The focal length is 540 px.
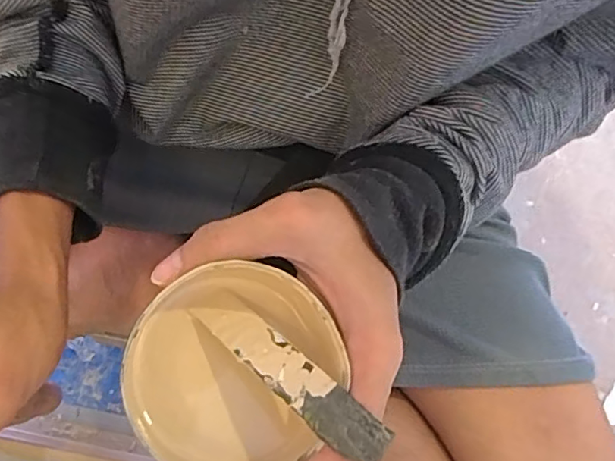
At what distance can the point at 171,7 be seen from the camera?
0.282 metres

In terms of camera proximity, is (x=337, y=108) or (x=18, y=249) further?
(x=337, y=108)

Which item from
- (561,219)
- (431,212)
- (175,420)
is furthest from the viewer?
(561,219)

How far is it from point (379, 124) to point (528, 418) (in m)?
0.228

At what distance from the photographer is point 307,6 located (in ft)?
1.039

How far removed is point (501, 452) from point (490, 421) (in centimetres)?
2.0

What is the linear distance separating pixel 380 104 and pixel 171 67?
12.6cm

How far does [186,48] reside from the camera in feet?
1.070

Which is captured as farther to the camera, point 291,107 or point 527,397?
point 527,397

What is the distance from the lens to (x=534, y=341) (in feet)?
1.339

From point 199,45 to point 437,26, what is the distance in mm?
133

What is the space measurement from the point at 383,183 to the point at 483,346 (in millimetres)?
201

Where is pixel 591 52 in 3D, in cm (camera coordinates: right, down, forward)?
(13.7, -8.7, 31.9)

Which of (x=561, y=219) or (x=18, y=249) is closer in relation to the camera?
(x=18, y=249)

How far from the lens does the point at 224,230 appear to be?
21.0 cm

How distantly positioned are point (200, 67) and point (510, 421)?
31.1cm

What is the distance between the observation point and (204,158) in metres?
0.399

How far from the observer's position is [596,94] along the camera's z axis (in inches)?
13.68

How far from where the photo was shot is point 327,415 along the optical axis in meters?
0.200

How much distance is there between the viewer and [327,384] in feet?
0.684

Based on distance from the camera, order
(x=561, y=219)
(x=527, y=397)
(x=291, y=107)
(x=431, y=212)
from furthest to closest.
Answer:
(x=561, y=219)
(x=527, y=397)
(x=291, y=107)
(x=431, y=212)

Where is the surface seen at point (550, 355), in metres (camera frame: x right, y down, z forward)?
(0.161, 0.088, 0.409)

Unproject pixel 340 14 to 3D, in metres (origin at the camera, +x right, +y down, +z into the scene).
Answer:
(0.013, -0.111, 0.305)
